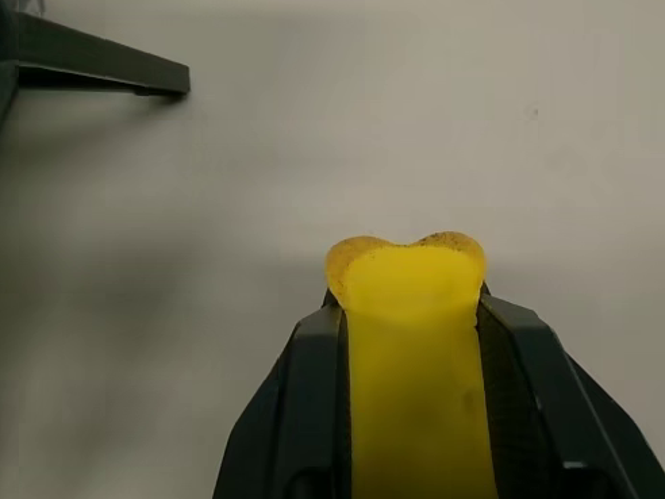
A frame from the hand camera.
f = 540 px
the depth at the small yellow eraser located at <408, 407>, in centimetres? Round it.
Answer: 9cm
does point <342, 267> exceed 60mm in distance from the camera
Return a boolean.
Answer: true
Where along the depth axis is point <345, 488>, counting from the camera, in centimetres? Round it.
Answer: 7cm
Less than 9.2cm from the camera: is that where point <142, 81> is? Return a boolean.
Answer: false
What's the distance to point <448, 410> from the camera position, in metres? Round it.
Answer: 0.08m
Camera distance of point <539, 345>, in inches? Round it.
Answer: 3in
